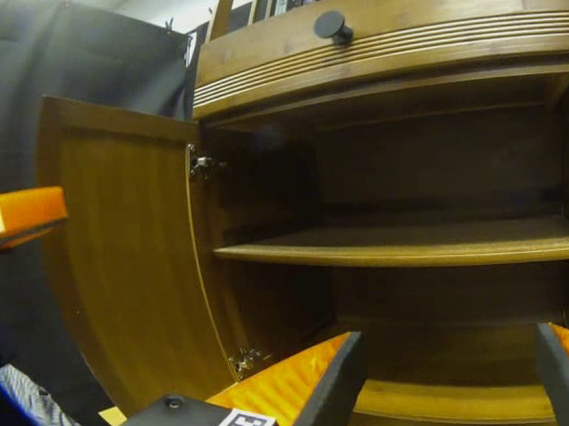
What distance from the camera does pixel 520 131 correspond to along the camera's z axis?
22.77 inches

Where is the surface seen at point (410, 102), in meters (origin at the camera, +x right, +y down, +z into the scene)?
(0.171, -0.180, 0.453)

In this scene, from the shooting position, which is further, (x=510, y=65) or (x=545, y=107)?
(x=545, y=107)

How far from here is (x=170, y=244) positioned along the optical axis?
1.691 feet

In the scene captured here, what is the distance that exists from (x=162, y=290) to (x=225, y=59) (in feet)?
1.303

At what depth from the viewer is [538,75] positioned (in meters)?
0.267

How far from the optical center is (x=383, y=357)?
2.150ft

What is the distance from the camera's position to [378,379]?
575mm

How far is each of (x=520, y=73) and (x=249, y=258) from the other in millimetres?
463

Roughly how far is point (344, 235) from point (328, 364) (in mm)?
459

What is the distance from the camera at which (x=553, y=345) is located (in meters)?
0.098

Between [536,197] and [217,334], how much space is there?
68.5cm

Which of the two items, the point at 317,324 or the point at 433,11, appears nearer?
the point at 433,11

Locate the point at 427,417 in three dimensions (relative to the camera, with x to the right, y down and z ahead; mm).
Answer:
(174, 369, 431)

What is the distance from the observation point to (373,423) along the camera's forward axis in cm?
54.6

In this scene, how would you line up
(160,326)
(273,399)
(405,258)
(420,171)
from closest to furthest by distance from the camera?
(273,399)
(405,258)
(160,326)
(420,171)

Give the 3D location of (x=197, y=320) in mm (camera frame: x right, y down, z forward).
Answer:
(-155, 189, 537)

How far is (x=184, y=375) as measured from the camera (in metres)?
0.493

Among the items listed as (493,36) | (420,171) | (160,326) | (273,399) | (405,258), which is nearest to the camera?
(273,399)

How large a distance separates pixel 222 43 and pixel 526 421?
81.6 cm

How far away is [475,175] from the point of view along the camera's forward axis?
25.48 inches

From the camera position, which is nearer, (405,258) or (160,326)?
(405,258)

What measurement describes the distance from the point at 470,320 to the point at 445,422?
1.177 feet
